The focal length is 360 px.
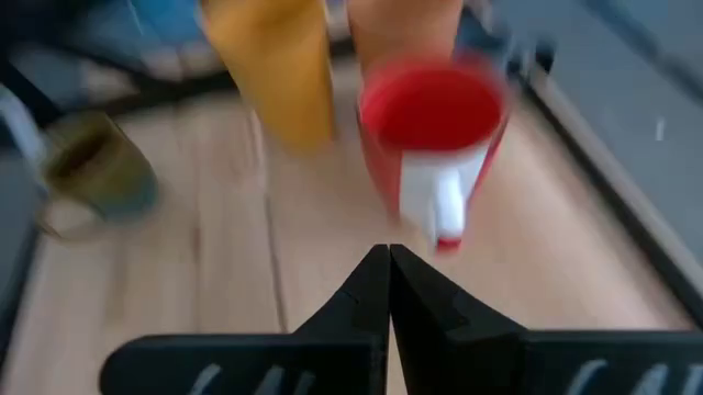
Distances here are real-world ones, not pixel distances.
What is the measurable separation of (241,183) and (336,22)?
0.369 m

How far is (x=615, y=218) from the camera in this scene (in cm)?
41.2

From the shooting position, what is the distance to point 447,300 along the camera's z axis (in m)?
0.069

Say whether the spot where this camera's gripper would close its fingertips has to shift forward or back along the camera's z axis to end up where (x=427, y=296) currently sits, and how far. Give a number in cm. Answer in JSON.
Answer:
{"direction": "back", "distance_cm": 3.8}

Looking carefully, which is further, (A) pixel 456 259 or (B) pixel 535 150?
(B) pixel 535 150

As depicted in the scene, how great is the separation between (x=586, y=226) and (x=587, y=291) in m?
0.078

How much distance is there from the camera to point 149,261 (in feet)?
1.501

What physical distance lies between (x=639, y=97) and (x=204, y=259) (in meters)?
1.950

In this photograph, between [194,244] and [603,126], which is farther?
[603,126]

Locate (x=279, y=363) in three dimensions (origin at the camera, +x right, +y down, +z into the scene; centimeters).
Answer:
(-0.8, 1.6, 3.5)

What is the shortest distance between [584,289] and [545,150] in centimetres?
18.6

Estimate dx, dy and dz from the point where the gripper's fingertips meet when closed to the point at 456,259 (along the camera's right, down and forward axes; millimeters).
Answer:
(103, 53, 301)

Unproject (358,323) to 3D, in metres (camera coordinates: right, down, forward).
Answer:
(0.000, 0.021, 0.061)

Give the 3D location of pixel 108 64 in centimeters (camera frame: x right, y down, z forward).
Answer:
(-37.4, -19.9, 52.5)

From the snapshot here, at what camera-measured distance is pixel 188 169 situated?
54.1 cm

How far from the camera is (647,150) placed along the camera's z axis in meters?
1.454

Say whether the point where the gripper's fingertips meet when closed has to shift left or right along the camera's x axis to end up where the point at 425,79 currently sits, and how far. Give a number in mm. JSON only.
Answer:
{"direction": "right", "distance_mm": 35}

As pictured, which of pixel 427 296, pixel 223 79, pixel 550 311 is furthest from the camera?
pixel 223 79

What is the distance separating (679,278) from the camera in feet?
1.200

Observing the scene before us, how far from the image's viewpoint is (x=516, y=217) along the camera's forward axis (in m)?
0.427

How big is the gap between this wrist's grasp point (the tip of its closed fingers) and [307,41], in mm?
207

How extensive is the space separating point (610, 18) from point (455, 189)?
7.716 ft

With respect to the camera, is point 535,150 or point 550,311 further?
point 535,150

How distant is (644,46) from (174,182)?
2.231 m

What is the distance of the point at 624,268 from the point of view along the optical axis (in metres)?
0.383

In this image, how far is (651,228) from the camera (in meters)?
0.398

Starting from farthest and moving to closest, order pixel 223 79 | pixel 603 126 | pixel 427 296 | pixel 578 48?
pixel 578 48
pixel 603 126
pixel 223 79
pixel 427 296
